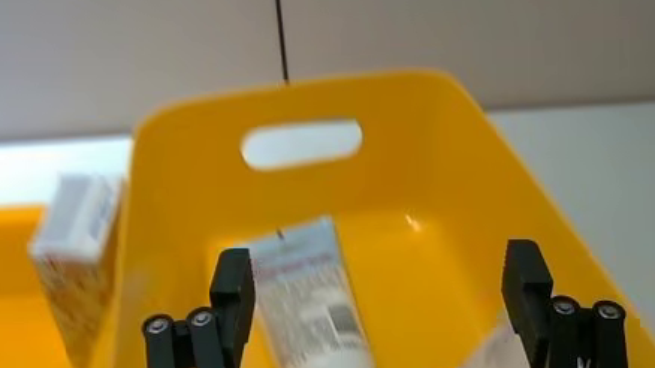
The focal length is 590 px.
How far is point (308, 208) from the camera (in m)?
0.41
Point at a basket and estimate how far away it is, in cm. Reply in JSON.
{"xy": [175, 126], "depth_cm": 33.5}
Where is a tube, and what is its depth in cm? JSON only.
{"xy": [317, 311], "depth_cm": 33.2}
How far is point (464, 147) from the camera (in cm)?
36.0
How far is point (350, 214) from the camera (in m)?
0.42
